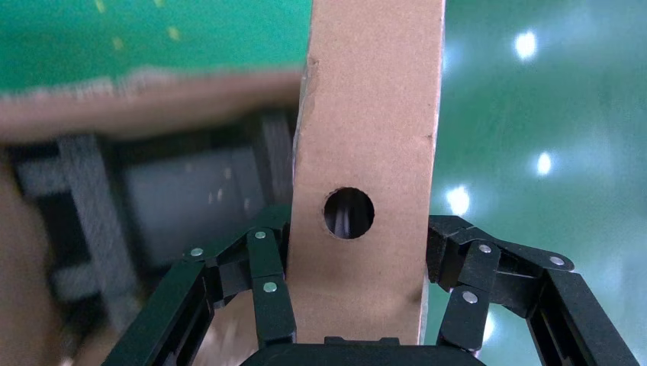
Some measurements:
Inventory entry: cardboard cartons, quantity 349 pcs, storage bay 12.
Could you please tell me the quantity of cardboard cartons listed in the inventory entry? 349 pcs
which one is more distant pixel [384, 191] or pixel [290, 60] pixel [290, 60]
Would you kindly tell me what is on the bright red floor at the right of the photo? The floor at the right is actually green, not red, and it shows several bright light reflections.
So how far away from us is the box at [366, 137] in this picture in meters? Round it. 0.12
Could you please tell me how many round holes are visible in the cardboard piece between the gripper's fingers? One hole
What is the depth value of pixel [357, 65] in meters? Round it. 0.12
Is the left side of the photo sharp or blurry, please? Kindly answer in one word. Blurry
